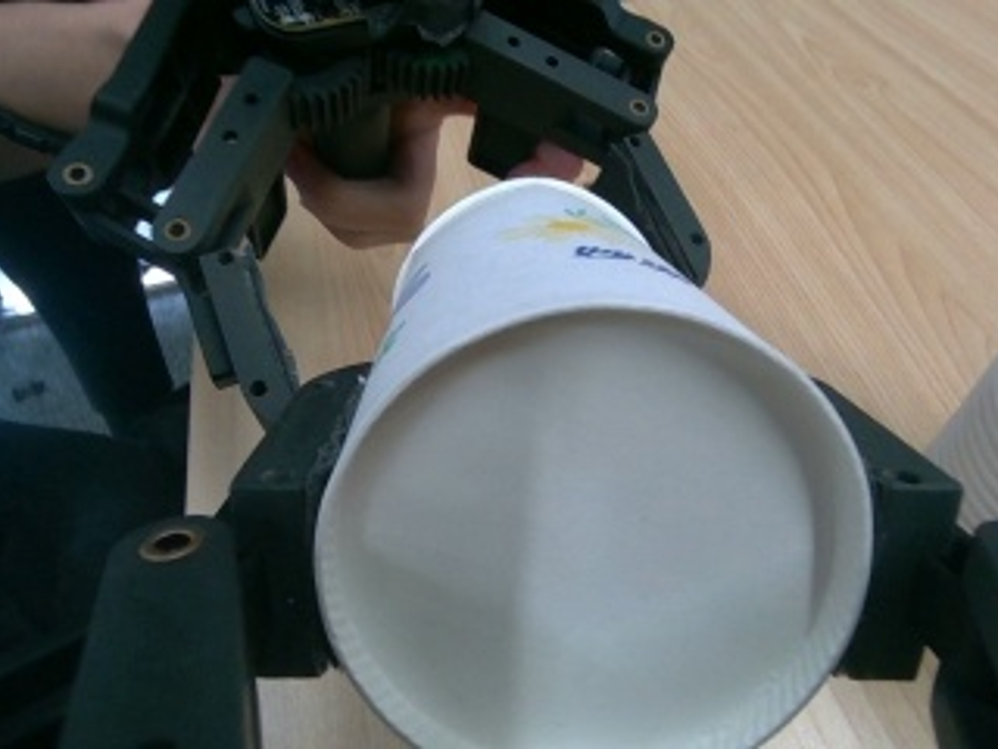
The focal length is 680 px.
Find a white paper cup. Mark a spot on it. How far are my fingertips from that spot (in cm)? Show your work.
Where the fingertips would meet: pixel (551, 413), depth ≈ 11.2 cm
White paper cup: pixel (594, 528), depth ≈ 7.1 cm
Forward = object depth - fingertip depth = 7.1 - 11.2 = -4.1 cm
Right of the fingertips ≈ 0.1 cm
Down from the fingertips ≈ 1.0 cm
Straight-line distance = √(forward² + right² + down²) = √((-4.1)² + 0.1² + 1.0²) = 4.2 cm
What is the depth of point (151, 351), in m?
0.511
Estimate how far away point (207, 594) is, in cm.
6.2
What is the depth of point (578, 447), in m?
0.069
